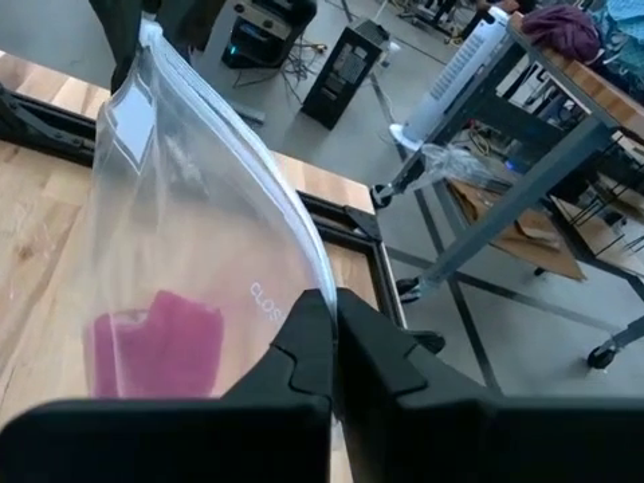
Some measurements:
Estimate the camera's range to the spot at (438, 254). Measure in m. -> 2.237
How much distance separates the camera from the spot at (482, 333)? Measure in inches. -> 78.0
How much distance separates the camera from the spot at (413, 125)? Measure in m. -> 2.906
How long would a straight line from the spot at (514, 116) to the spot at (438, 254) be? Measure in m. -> 0.718
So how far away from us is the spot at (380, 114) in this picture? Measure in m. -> 3.131
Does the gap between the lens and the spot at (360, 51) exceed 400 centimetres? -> no
